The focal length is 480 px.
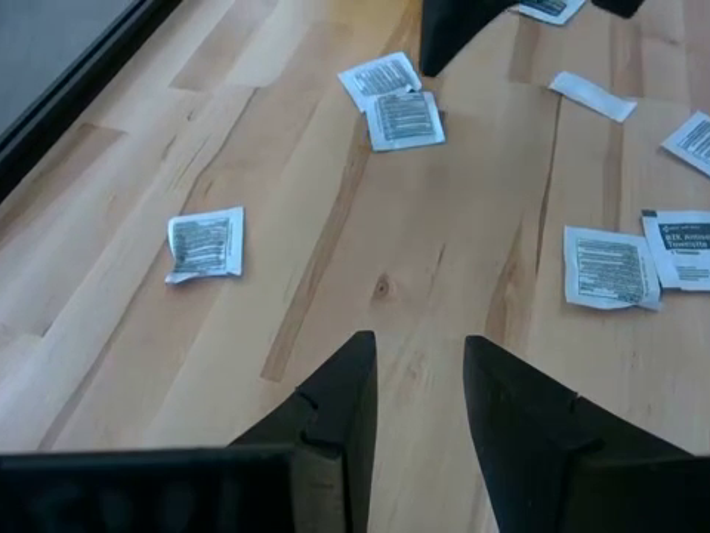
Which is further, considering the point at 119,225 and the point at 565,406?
the point at 119,225

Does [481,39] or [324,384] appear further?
[481,39]

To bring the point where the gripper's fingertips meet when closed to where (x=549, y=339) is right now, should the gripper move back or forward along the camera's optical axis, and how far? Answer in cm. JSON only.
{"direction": "forward", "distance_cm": 13.7}

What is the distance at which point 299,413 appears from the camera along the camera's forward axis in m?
0.07

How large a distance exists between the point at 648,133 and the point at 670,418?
19.7cm

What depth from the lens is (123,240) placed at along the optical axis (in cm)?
31.4

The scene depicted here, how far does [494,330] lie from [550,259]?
0.190ft

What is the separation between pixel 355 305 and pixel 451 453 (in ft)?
0.31

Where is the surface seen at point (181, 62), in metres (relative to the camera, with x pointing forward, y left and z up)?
(0.413, 0.147, 0.172)

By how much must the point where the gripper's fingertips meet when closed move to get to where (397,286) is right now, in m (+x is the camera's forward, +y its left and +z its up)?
(0.165, -0.008, 0.009)

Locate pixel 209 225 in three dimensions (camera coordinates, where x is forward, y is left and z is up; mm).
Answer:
(312, 93, 26)

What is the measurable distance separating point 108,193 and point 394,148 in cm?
20.0

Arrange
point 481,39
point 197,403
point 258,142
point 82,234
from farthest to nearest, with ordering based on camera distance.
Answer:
point 481,39 > point 258,142 > point 82,234 > point 197,403

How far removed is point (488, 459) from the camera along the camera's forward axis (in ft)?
0.28

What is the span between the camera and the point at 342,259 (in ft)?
0.95

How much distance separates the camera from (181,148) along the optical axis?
14.01 inches

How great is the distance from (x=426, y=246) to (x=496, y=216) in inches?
1.91

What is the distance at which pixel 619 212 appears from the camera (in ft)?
0.93

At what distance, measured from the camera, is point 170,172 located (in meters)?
0.34

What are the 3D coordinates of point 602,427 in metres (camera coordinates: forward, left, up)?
(0.064, -0.034, -0.022)

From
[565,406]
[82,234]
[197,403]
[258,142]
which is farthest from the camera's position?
[258,142]

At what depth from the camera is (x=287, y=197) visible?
319 millimetres

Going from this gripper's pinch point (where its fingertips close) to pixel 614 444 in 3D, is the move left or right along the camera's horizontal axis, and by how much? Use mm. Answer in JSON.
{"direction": "right", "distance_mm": 17}

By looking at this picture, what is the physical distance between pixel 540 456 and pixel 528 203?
25.3 cm

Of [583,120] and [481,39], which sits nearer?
[583,120]

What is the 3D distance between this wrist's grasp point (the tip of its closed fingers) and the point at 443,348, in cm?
14.7

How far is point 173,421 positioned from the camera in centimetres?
24.6
